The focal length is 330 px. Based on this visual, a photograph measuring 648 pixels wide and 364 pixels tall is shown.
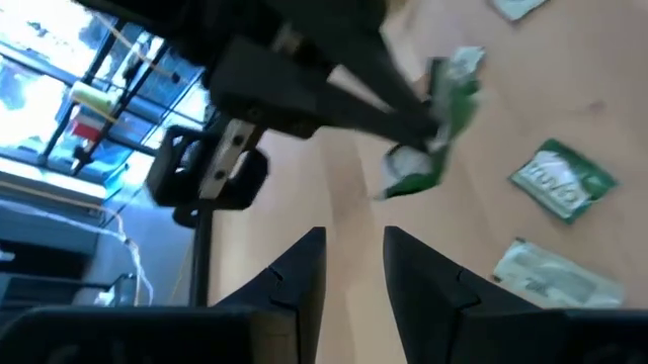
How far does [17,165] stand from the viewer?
126.40 inches

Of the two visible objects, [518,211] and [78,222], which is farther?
[78,222]

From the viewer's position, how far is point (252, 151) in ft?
0.602

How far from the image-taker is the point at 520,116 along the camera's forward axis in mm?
247

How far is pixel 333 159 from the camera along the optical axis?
0.384m

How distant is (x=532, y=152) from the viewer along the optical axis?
0.765 feet

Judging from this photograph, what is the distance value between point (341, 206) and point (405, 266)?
9.91 inches

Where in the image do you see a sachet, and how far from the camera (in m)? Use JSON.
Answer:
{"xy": [444, 111], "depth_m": 0.098}

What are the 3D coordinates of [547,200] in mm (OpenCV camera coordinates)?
(145, 10, 215)

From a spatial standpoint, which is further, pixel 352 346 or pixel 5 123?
pixel 5 123

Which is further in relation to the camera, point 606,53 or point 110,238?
point 110,238

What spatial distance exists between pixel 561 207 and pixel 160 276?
3.231 m

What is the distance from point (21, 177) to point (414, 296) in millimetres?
4621

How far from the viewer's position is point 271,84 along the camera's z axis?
121mm

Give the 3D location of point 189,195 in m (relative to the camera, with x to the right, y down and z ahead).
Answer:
(-0.068, 0.005, 0.162)

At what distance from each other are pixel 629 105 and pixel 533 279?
0.124m

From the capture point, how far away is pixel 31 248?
344.2cm

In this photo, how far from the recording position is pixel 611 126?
205mm
